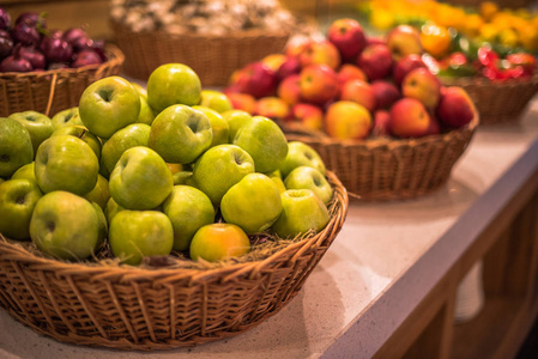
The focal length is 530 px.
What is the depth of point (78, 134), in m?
0.932
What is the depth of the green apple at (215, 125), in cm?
98.7
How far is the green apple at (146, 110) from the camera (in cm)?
100.8
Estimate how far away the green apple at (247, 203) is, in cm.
84.4
